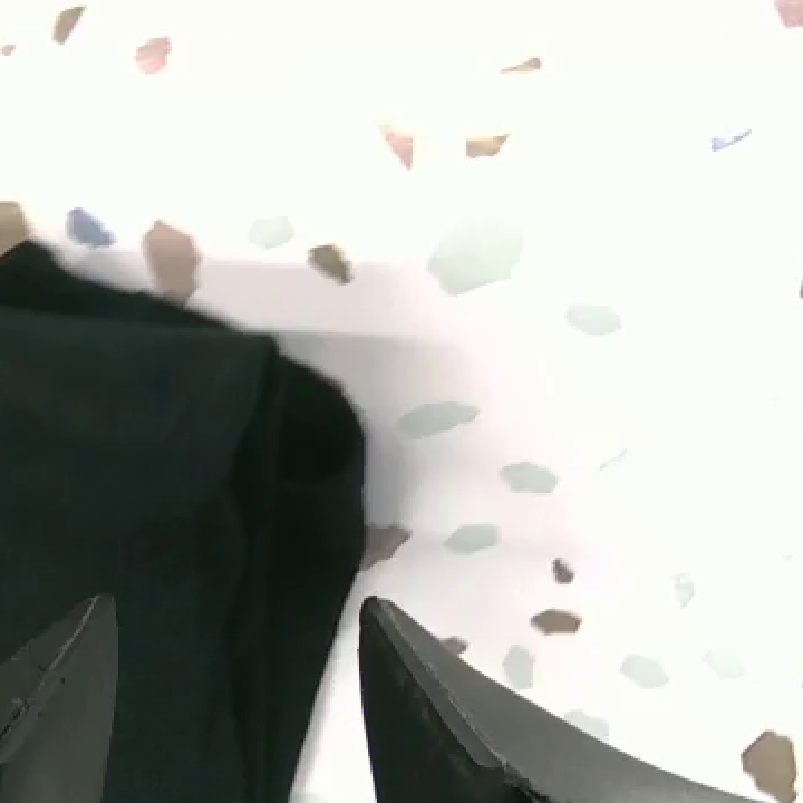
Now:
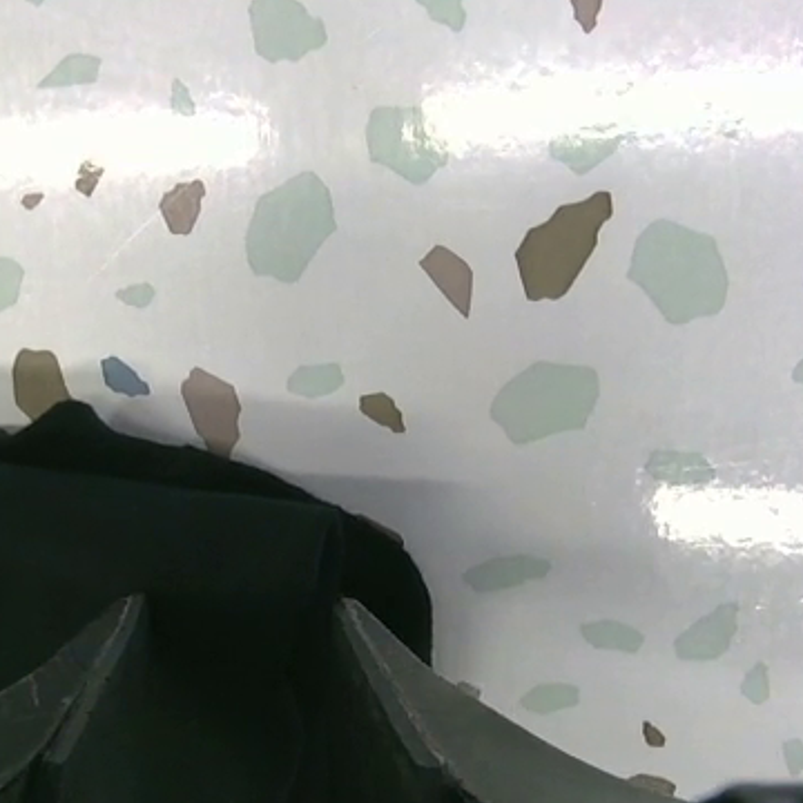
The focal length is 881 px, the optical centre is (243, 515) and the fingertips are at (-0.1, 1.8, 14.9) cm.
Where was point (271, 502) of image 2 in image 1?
[217, 335]
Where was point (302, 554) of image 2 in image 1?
[241, 378]
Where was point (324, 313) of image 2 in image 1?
[280, 167]
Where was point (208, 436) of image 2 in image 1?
[165, 287]
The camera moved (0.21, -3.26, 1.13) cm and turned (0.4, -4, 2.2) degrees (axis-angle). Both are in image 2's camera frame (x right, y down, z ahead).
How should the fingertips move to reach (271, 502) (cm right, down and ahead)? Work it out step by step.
In image 1: (217, 335)
Lens distortion: small
Without the rotation = (217, 335) rotated by (-0.4, 4, -2.2) degrees = (272, 341)
Disparity in y = 341 - 502 = -161 px
Pixels from centre = 341 - 515 = -174 px
Depth = (focal length * move down - pixels from centre * move ahead) / disparity = (881 * (-3.26) - (-174) * 1.13) / (-161) = (-2872.06 - (-196.62)) / (-161) = -2675.44 / (-161) = 16.6 cm
Right of the camera = (x - centre x) * depth / focal length = (271 - 243) * 16.6 / 881 = 0.5 cm
Down from the camera = (y - centre y) * depth / focal length = (502 - 515) * 16.6 / 881 = -0.2 cm
From the fingertips = (right, down, depth) - fingertips = (0.5, -0.2, 16.6) - (-0.1, 1.8, 14.9) = (0.6, -2.0, 1.7) cm
Would the fingertips close on that exact spot? no
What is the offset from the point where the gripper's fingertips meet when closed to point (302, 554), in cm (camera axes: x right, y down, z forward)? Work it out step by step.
In image 1: (241, 378)
Lens distortion: small
Without the rotation = (241, 378) rotated by (-0.4, 4, -2.2) degrees = (297, 383)
Disparity in y = 383 - 554 = -171 px
Pixels from centre = 383 - 515 = -132 px
Depth = (focal length * move down - pixels from centre * move ahead) / disparity = (881 * (-3.26) - (-132) * 1.13) / (-171) = (-2872.06 - (-149.16)) / (-171) = -2722.9 / (-171) = 15.9 cm
Right of the camera = (x - centre x) * depth / focal length = (302 - 243) * 15.9 / 881 = 1.1 cm
Down from the camera = (y - centre y) * depth / focal length = (554 - 515) * 15.9 / 881 = 0.7 cm
From the fingertips = (right, down, depth) - fingertips = (1.1, 0.7, 15.9) - (-0.1, 1.8, 14.9) = (1.2, -1.1, 1.0) cm
Would the fingertips close on that exact spot? maybe
